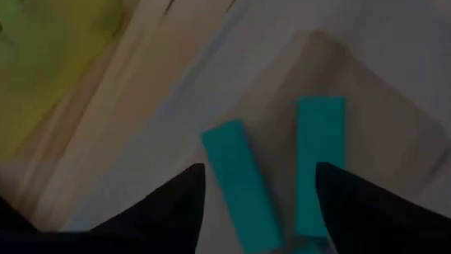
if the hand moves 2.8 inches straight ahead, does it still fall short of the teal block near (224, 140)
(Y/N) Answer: N
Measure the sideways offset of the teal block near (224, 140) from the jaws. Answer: Left: 1.7 centimetres
